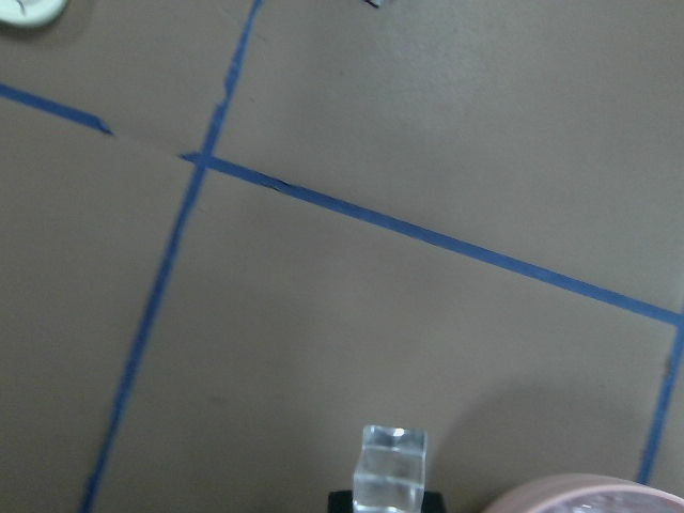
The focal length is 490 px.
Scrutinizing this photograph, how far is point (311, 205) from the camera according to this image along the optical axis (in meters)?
0.386

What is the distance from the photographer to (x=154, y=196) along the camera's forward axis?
38.3 centimetres

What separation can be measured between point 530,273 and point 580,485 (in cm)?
15.5

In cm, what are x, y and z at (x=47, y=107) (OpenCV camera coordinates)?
(-23.0, -11.5, 38.3)

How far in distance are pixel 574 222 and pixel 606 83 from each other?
4.61 inches

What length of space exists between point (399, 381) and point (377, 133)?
0.195m

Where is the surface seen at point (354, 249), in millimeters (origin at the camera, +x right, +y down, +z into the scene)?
(9, -4, 386)

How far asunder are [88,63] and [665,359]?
0.511 meters

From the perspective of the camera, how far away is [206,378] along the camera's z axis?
1.237 ft

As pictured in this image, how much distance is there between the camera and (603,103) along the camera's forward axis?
399mm

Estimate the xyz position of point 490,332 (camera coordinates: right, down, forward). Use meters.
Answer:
(0.115, 0.061, 0.386)

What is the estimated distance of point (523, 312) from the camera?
0.388m

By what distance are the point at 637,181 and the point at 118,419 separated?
447 millimetres

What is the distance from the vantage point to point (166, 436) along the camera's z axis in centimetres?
37.4

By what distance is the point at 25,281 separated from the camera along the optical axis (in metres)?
0.376

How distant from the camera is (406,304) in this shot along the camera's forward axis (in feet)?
1.265

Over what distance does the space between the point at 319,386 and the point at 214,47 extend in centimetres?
27.8

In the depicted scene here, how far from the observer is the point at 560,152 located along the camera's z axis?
39.6 centimetres
